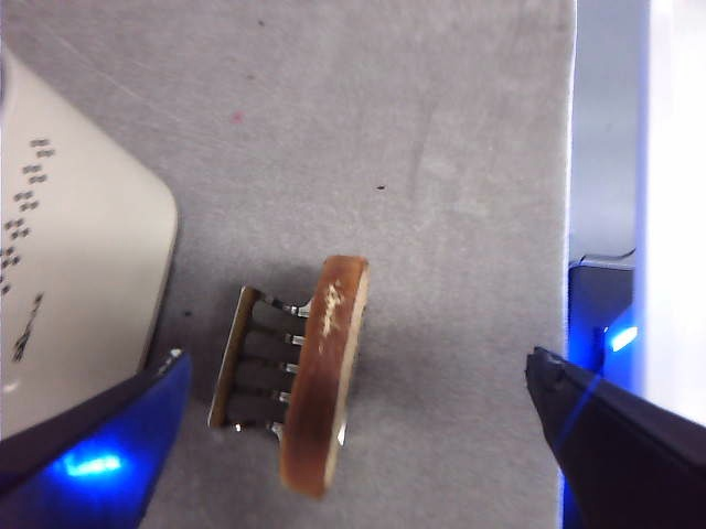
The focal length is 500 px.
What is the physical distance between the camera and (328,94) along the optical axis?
39.6cm

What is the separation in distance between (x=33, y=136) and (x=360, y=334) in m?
0.214

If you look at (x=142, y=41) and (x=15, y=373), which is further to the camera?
(x=142, y=41)

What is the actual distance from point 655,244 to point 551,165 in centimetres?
8.5

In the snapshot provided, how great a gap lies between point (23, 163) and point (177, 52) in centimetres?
24.5

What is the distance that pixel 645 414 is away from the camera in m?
0.083

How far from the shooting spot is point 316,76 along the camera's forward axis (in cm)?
40.3

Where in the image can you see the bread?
(325, 376)

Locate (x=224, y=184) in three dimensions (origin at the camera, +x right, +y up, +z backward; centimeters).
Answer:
(-10.6, 6.2, -38.8)

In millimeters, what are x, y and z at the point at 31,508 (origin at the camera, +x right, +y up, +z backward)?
(-44, -32, -66)

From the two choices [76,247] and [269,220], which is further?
[269,220]

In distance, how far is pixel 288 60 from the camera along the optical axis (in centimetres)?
41.2

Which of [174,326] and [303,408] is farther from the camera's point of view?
[174,326]

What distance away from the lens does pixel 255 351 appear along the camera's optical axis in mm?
347

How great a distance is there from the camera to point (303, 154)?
0.385 m

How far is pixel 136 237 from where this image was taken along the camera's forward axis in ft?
1.030

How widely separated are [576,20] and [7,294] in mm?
408

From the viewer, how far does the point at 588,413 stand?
0.094 metres
